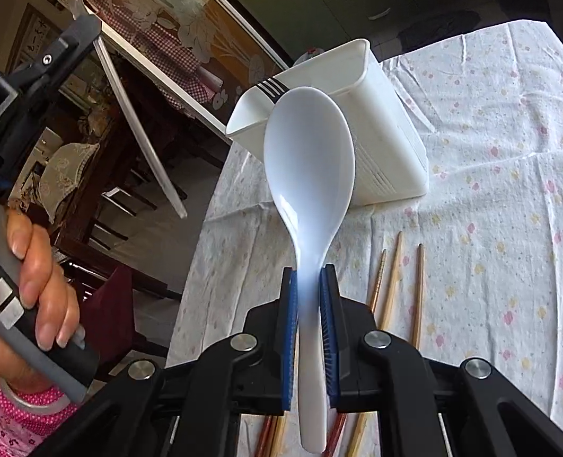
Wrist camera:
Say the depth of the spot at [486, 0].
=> Around 1252 millimetres.
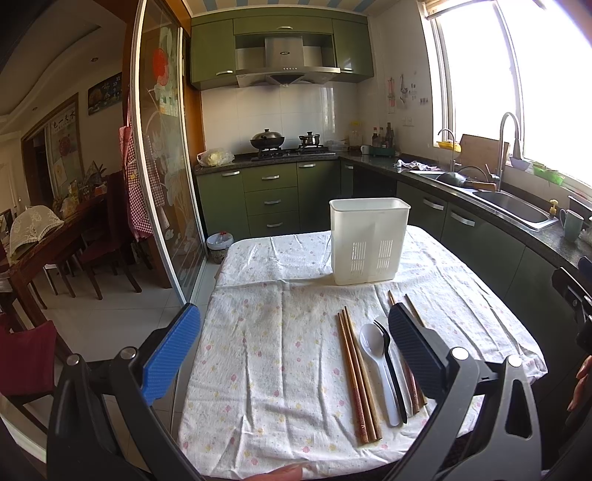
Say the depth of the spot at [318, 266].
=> Around 516 millimetres.
